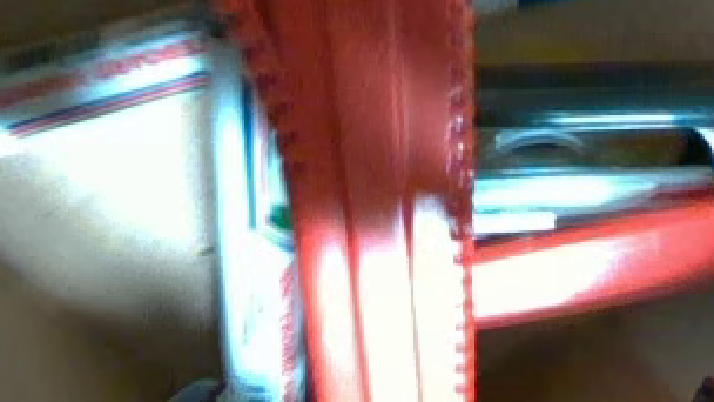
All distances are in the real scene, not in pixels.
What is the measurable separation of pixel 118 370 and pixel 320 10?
0.101 metres

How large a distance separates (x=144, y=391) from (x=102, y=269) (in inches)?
1.03

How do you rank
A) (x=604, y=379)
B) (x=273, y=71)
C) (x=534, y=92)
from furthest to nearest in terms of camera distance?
(x=604, y=379) > (x=534, y=92) > (x=273, y=71)

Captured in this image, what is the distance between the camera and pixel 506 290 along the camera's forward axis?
115mm

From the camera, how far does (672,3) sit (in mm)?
144

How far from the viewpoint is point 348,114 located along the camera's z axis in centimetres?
8.8

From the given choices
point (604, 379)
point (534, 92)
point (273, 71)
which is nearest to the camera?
point (273, 71)

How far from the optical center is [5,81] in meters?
0.121

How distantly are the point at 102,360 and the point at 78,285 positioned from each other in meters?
0.015

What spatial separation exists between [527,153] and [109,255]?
0.276 ft

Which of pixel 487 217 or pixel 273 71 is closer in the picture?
pixel 273 71

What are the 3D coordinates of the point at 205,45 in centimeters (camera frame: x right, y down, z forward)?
(-2.3, -2.4, 12.0)

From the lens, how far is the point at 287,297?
0.125 m

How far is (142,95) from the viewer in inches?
4.89

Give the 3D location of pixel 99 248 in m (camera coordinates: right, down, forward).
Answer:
(-0.048, 0.009, 0.152)

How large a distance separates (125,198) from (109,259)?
1.3 centimetres

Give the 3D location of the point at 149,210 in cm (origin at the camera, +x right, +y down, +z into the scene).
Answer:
(-3.9, 0.2, 15.0)

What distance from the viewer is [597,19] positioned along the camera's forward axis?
14.4 centimetres

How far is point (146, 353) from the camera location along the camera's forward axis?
0.163 m

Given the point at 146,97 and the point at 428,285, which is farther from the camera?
the point at 146,97

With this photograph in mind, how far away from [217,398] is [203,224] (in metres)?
0.064

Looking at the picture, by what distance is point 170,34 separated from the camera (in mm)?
120
